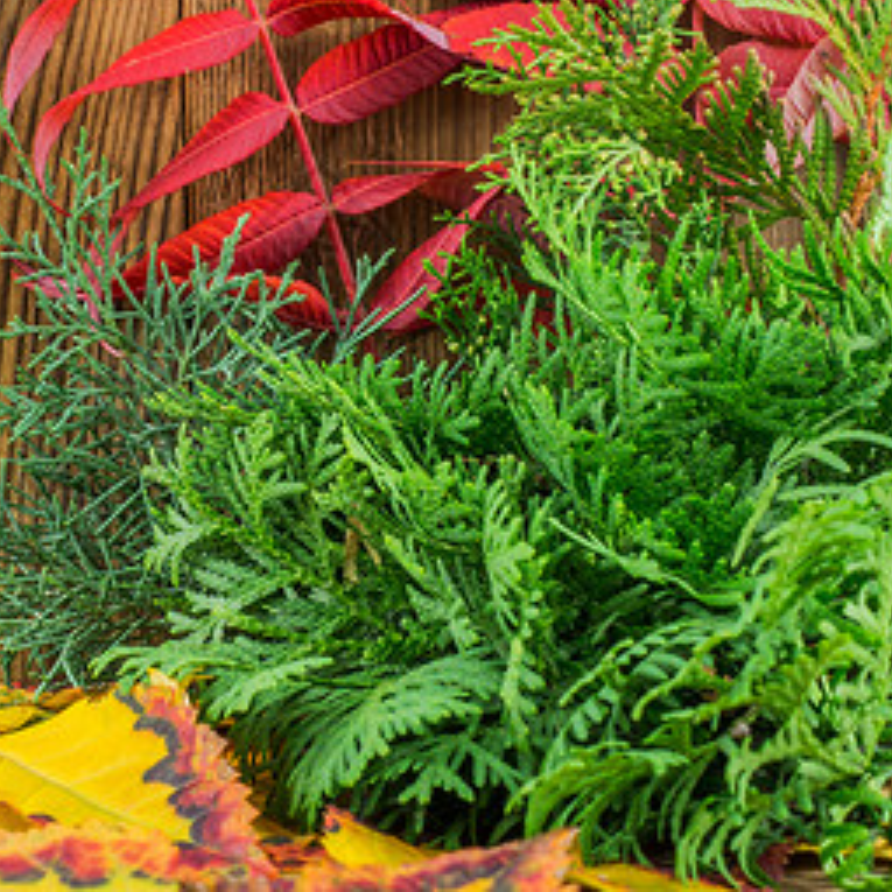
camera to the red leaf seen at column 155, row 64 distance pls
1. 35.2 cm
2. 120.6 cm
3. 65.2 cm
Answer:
3.
